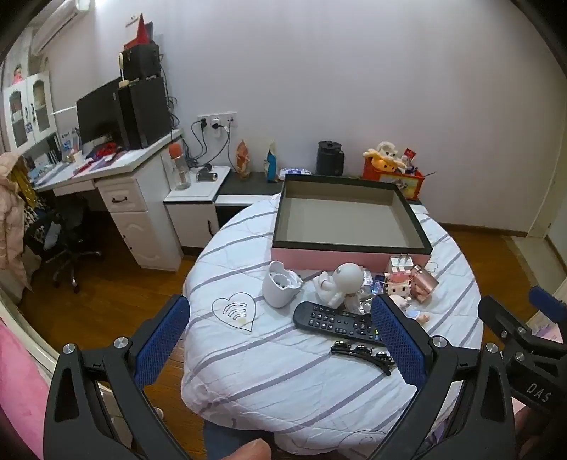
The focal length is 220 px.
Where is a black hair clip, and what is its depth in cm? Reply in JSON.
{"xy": [361, 354], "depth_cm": 23.8}
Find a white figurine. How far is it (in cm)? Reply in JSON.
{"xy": [342, 283], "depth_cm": 28.0}
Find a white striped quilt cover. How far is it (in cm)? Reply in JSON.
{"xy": [284, 382], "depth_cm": 22.0}
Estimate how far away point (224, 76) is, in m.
0.96
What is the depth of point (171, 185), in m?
1.11
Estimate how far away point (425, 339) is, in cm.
6.5
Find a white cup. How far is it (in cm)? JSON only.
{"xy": [280, 288], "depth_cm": 28.5}
